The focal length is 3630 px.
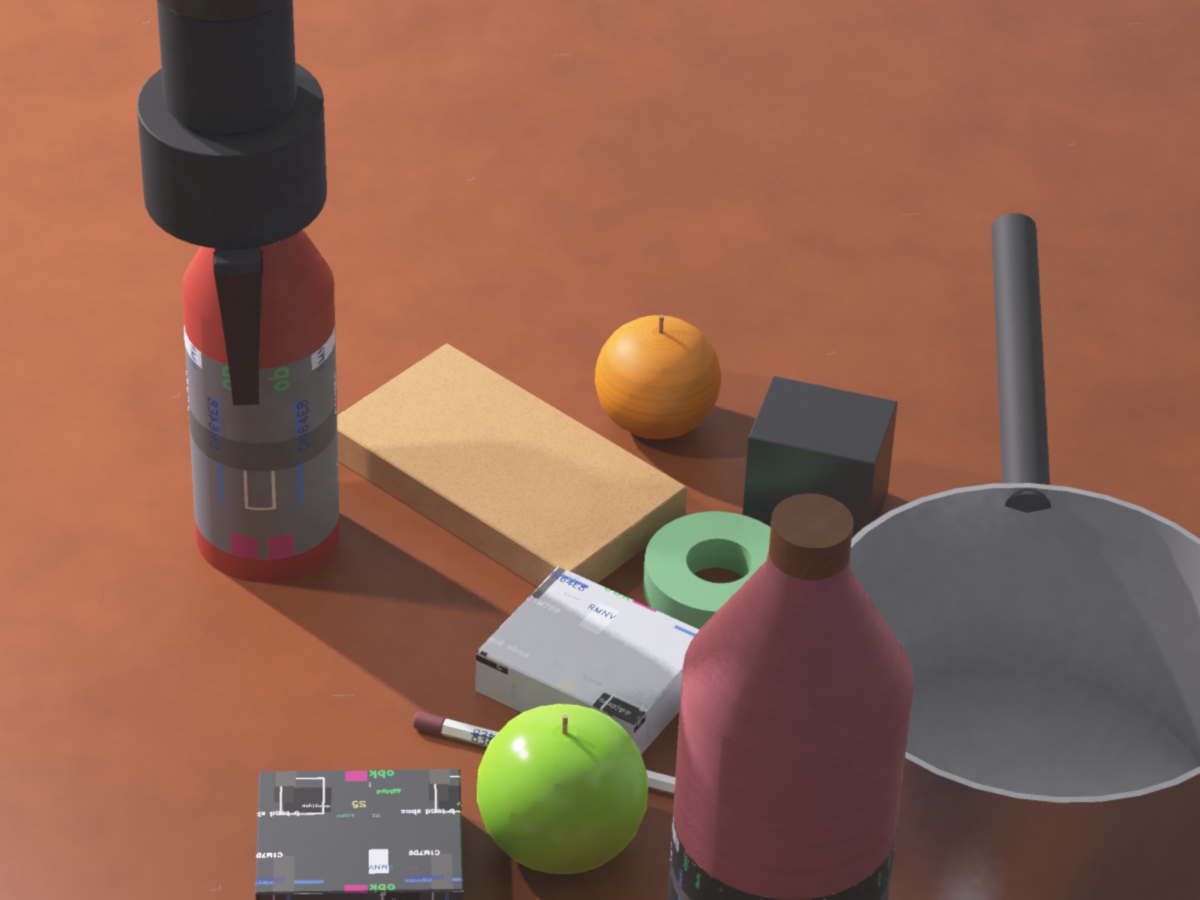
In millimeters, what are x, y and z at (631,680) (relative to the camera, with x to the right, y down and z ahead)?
(14, 106, 1665)

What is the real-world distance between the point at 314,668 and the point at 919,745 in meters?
0.28

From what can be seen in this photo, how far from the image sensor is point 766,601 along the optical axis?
1.34 metres

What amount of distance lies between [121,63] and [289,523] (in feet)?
1.48

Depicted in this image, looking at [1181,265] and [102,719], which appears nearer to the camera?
[102,719]

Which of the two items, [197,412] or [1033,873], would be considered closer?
[1033,873]

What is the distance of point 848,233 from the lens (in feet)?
6.47

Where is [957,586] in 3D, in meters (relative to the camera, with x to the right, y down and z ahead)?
(0.165, 0.063, 1.674)

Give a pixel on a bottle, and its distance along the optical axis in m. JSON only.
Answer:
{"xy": [792, 728], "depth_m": 1.340}

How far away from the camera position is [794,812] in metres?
1.36

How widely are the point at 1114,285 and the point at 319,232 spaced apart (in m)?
0.43

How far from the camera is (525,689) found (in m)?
1.67

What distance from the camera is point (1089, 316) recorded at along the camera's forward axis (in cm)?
192.4

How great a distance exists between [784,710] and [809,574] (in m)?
0.05

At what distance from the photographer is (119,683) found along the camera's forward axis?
1.69 m

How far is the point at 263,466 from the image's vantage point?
1.70 m

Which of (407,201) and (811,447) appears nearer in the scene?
(811,447)

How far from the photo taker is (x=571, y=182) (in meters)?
2.00
